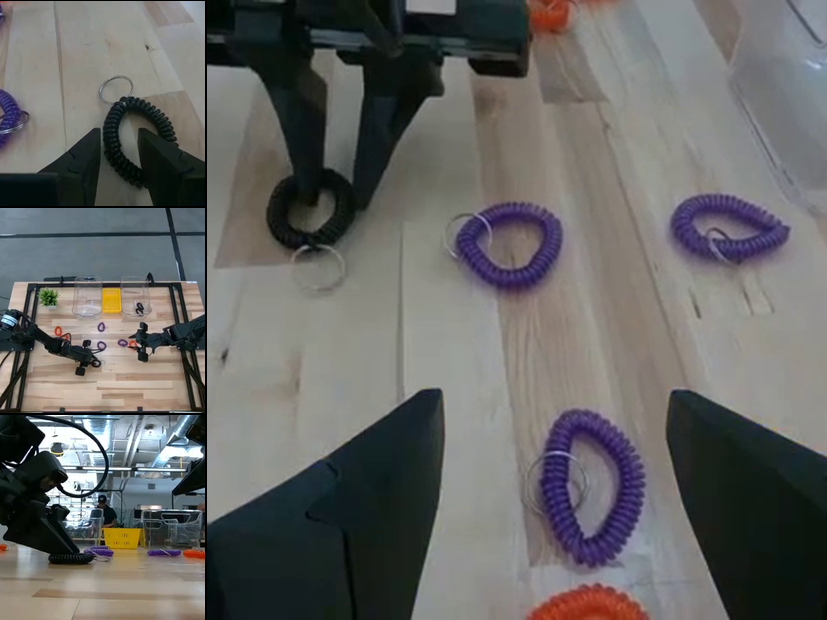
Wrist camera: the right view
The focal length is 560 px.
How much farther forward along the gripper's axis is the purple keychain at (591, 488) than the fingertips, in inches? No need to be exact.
The purple keychain at (591, 488) is 3 in ahead.
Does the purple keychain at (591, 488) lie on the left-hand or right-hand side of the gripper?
Right, as far as I can tell.
